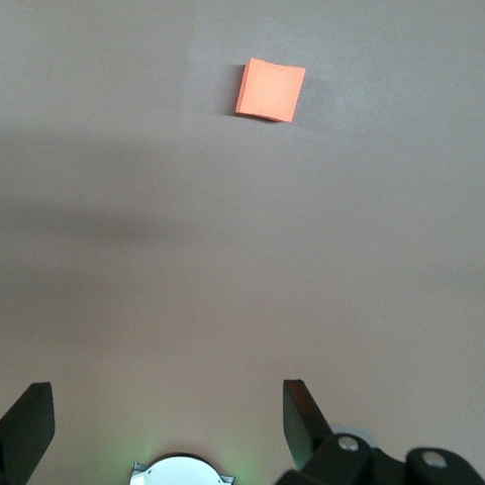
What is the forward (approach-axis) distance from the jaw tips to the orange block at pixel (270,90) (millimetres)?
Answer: About 305 mm along the axis.
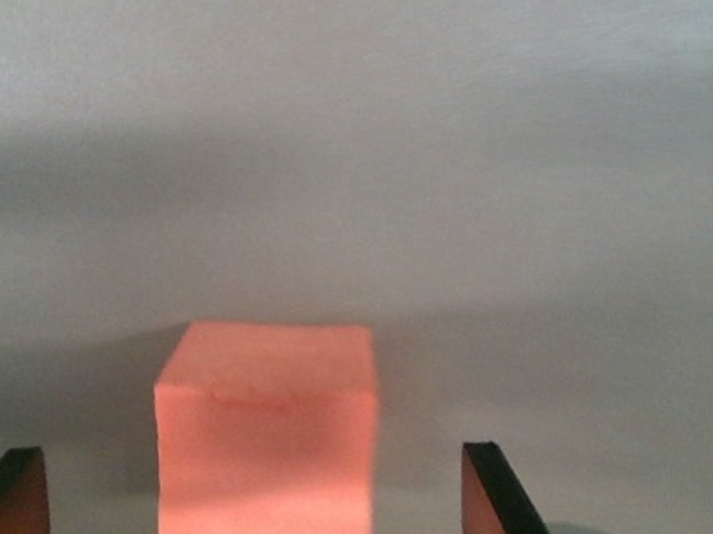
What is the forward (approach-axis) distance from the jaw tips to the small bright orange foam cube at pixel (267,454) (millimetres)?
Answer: About 23 mm along the axis.
